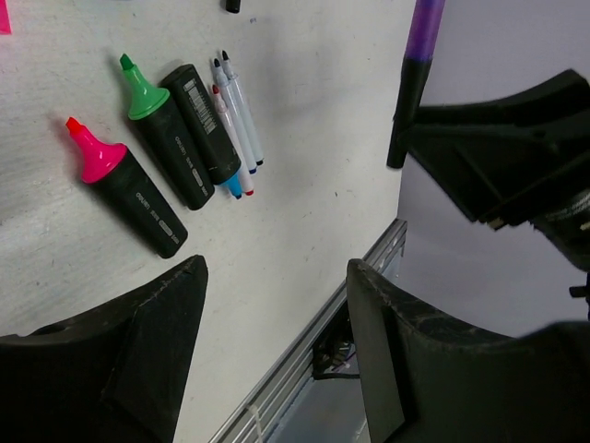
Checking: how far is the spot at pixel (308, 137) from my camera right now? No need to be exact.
The distance between the lens and the spot at pixel (308, 137) is 0.36 meters.

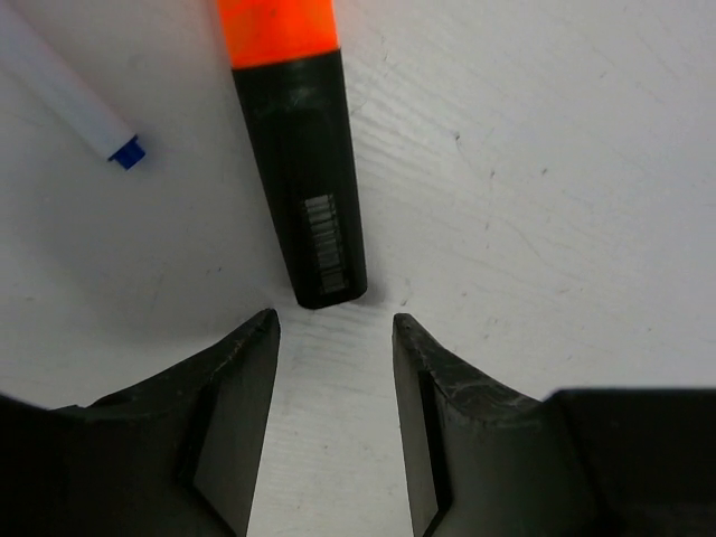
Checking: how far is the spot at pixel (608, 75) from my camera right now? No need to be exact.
The distance between the lens and the spot at pixel (608, 75) is 0.14 meters.

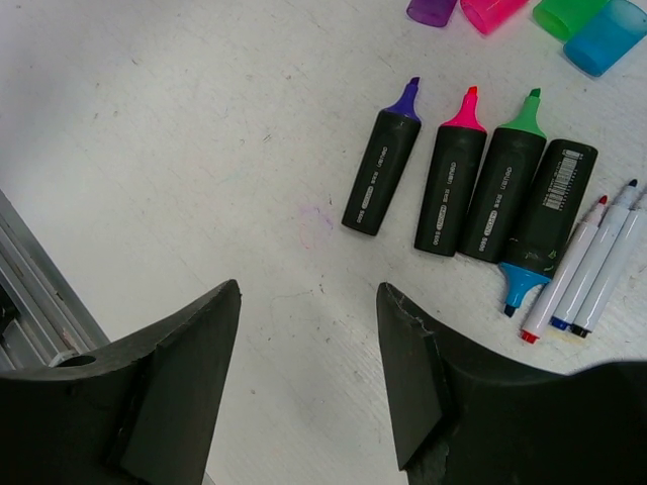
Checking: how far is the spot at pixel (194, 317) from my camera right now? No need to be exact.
The distance between the lens and the spot at pixel (194, 317) is 0.10 meters.

